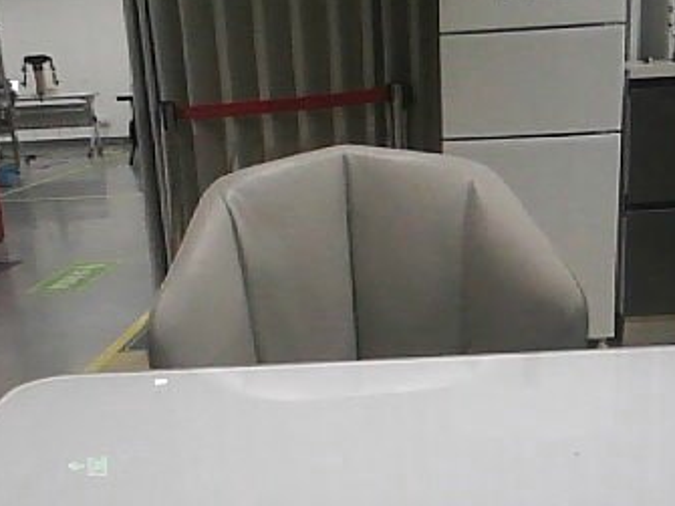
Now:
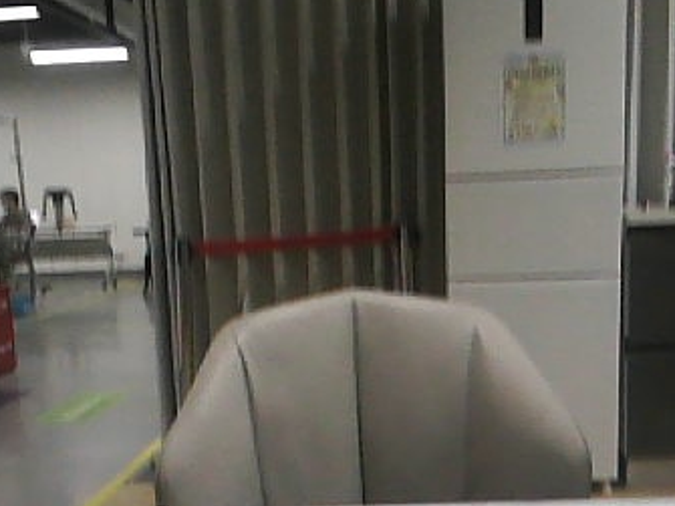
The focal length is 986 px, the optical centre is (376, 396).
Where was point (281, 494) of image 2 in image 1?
[274, 352]
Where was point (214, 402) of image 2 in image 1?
[204, 259]
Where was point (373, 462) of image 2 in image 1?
[368, 318]
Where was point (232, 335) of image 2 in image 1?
[220, 192]
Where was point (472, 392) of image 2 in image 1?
[468, 246]
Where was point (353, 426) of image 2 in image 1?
[347, 283]
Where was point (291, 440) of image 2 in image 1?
[284, 298]
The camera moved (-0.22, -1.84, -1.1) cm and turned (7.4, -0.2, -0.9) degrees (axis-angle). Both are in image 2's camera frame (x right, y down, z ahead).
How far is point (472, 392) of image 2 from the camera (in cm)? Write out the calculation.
Same point in image 1: (468, 246)
Lens distortion: small
Without the rotation = (468, 246) rotated by (-7.4, 0.2, 0.9) degrees = (472, 376)
Parallax in y = 376 − 392 = -16 px
Pixels from centre = 376 − 396 = -20 px
Depth = (focal length × move down − pixels from centre × move ahead) ÷ parallax = (986 × (-1.84) − (-20) × (-1.1)) ÷ (-16) = (-1814.24 − 22) ÷ (-16) = -1836.24 ÷ (-16) = 114.8 cm
